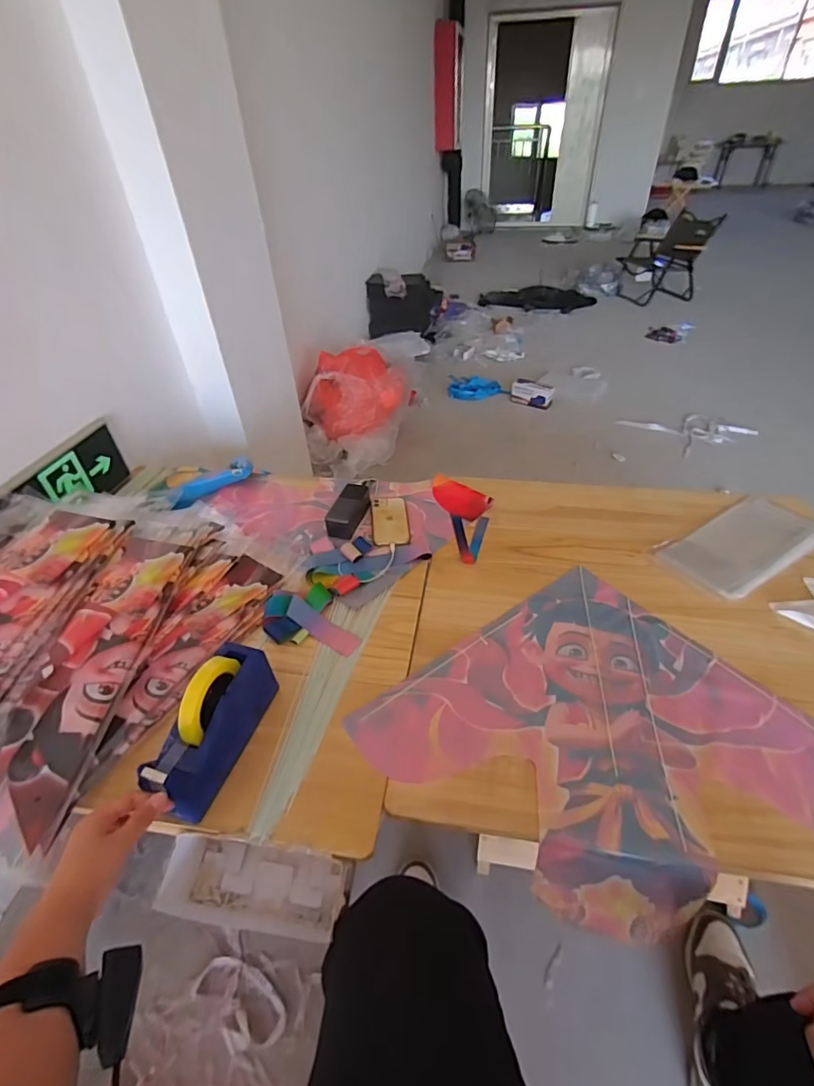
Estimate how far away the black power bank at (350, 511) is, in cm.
104.5
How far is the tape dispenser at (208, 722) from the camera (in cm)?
62.1
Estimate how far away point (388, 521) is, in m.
1.04
